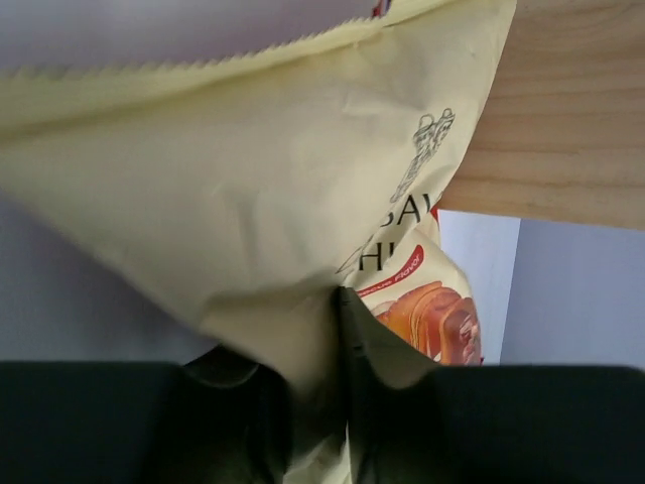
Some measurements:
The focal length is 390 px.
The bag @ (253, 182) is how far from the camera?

0.094 m

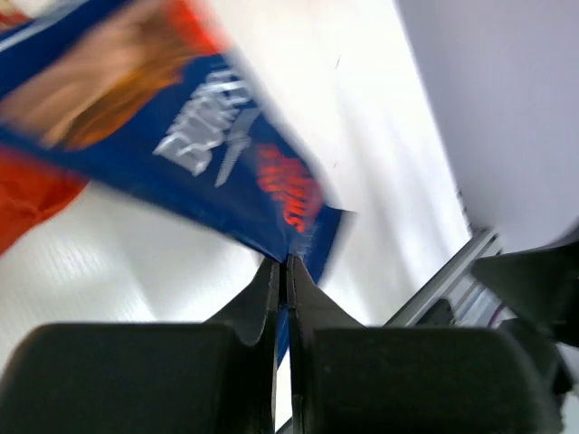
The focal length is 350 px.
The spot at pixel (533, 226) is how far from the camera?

0.561 m

